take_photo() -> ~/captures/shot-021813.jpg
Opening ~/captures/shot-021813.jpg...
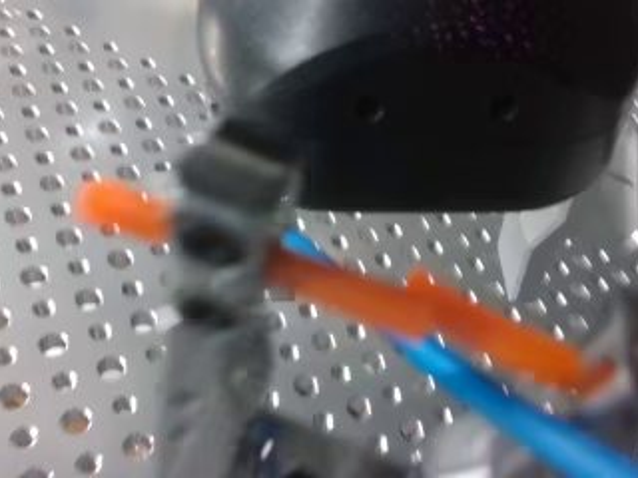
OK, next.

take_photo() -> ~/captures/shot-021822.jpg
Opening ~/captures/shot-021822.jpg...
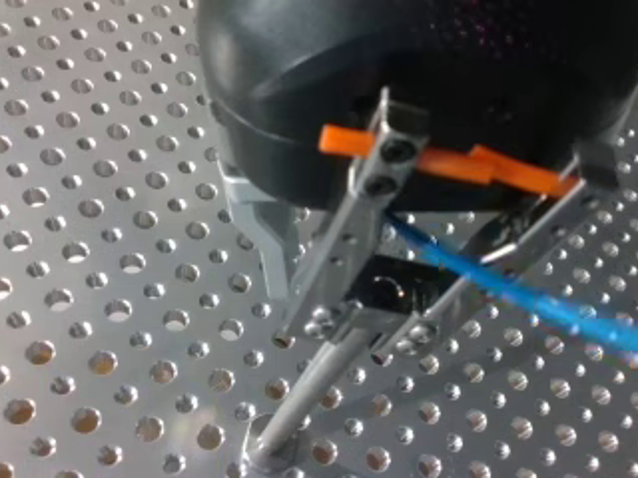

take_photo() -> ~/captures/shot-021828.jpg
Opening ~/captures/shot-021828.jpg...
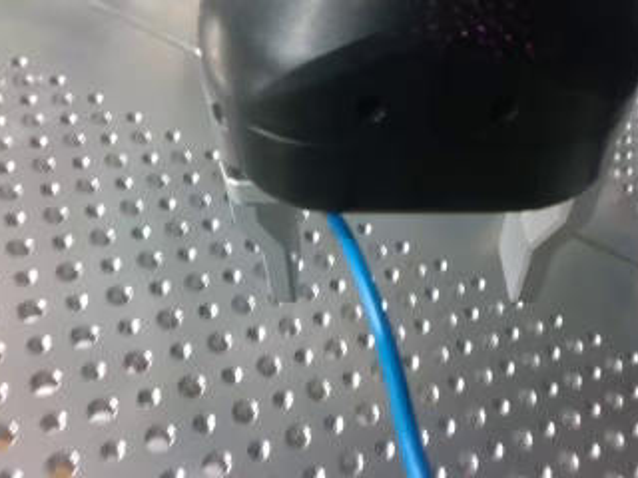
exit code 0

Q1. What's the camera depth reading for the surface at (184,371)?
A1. 0.211 meters

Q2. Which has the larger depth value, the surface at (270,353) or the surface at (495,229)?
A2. the surface at (495,229)

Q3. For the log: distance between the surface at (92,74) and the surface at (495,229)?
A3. 0.215 meters

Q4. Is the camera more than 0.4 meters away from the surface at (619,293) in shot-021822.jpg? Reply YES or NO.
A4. NO

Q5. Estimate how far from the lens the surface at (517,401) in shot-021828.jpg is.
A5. 0.240 meters

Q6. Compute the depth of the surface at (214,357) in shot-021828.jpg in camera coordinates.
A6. 0.218 meters

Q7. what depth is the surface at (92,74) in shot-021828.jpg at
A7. 0.306 meters

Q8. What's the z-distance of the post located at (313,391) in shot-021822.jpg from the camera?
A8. 0.151 meters

